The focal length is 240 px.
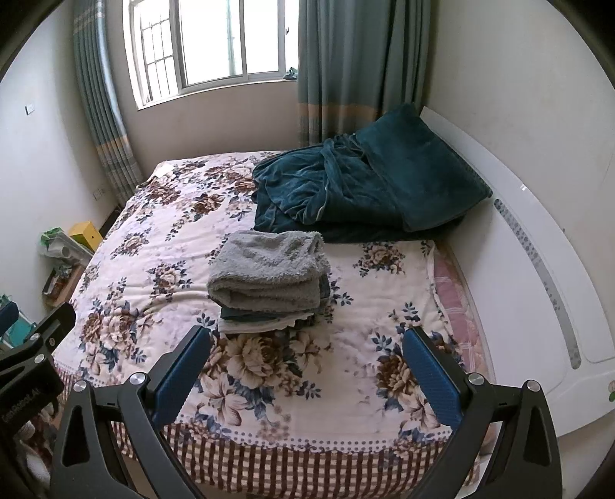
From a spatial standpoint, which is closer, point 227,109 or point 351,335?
point 351,335

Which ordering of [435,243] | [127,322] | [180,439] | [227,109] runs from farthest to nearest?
[227,109], [435,243], [127,322], [180,439]

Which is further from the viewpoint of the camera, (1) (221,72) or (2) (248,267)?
(1) (221,72)

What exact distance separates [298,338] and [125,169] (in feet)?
7.50

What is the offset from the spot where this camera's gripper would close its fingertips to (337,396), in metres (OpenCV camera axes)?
(0.086, 0.371, 0.488)

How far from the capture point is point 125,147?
59.34 inches

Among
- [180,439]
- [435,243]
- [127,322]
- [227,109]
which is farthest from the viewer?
[227,109]

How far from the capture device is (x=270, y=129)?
162.4 cm

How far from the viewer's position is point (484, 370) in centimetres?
64.2

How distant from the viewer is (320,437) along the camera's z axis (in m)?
0.53

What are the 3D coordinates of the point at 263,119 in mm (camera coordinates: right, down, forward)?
(-341, -1090, 1561)

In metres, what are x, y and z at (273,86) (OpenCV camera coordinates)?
(-0.250, -1.275, 1.360)

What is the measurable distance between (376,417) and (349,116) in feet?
5.95

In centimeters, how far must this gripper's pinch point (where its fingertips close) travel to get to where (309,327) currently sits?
66.7

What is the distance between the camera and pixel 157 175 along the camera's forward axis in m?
1.45

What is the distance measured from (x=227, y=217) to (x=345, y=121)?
115.0 cm

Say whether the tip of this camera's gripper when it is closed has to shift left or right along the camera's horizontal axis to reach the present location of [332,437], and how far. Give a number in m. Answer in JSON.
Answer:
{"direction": "right", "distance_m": 0.068}

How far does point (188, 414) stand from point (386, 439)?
60.1 centimetres

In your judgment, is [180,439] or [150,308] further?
[150,308]

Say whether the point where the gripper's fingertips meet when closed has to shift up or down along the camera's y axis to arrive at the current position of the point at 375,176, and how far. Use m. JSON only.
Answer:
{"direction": "up", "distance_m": 0.437}

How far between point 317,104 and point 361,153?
0.65 meters

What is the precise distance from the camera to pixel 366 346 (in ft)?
2.37

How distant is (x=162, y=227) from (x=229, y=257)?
2.374 ft

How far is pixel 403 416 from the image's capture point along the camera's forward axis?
55.7cm

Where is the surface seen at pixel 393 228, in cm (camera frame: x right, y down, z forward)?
(38.0, -14.3, 100.0)

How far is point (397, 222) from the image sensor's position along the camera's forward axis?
3.159 feet

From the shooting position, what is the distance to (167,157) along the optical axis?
175.5 cm
